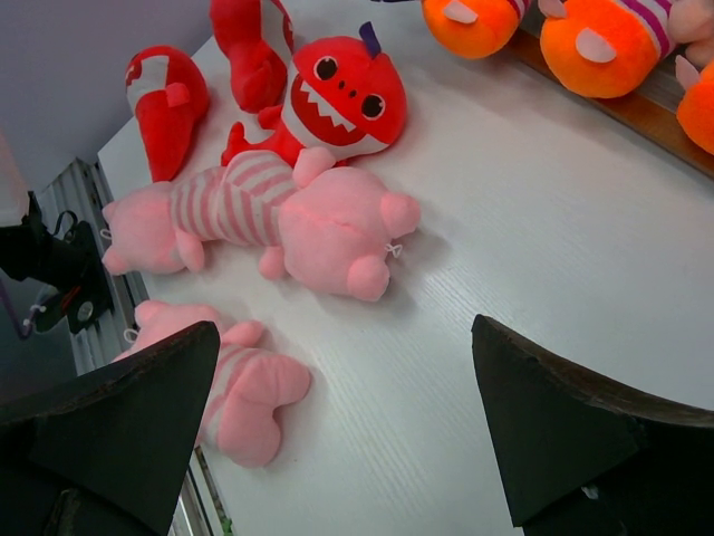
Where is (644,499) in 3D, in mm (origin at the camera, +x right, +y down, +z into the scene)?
(40, 32, 61)

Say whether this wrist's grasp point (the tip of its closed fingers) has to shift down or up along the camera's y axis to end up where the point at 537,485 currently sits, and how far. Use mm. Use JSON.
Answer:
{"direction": "down", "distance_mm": 27}

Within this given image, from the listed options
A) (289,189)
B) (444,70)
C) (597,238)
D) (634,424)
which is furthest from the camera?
(444,70)

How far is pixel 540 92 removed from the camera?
0.408 m

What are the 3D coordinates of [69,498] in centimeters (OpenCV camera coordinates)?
(-4.9, 3.8, 7.3)

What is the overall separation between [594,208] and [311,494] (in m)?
0.320

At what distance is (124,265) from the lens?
50.3 centimetres

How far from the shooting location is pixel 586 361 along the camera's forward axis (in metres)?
0.304

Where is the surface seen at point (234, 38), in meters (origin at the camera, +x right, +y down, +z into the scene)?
(-0.156, -0.292, 0.549)

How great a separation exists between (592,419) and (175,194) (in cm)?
48.8

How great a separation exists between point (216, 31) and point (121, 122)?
35.4 centimetres

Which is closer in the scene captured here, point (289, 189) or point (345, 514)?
point (345, 514)

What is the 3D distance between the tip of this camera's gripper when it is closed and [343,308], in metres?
0.263

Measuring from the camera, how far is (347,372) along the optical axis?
1.260 ft

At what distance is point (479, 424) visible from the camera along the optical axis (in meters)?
0.319

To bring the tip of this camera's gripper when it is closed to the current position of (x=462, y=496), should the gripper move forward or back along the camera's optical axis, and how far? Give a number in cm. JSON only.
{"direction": "forward", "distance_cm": 15.6}

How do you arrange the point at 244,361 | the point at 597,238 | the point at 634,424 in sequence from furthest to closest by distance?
the point at 244,361
the point at 597,238
the point at 634,424

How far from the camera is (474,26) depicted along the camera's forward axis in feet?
1.210

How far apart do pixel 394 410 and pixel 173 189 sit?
13.51 inches

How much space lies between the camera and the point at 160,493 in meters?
0.105

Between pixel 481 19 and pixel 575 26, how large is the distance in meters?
0.083

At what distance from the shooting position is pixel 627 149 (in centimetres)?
34.9

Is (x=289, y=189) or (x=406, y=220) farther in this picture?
(x=289, y=189)

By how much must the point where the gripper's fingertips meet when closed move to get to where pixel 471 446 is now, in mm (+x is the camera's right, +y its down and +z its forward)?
(86, 106, 167)

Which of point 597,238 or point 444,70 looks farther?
point 444,70

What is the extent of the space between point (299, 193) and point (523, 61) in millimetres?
253

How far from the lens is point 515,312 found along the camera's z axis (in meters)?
0.339
